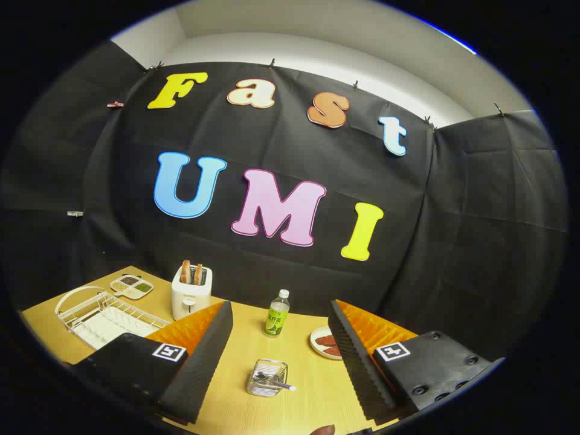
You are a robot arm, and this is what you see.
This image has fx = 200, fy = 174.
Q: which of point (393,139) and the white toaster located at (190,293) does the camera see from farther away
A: point (393,139)
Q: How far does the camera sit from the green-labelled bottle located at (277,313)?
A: 52.1 cm
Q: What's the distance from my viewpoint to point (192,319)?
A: 9.8 cm
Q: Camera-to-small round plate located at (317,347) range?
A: 49.3 cm
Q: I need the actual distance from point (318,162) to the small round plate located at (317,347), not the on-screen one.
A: 83.2 cm
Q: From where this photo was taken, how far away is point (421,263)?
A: 85.7 cm
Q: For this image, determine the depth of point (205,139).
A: 77.4 cm
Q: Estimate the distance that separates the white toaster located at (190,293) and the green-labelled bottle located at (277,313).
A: 26.2 cm
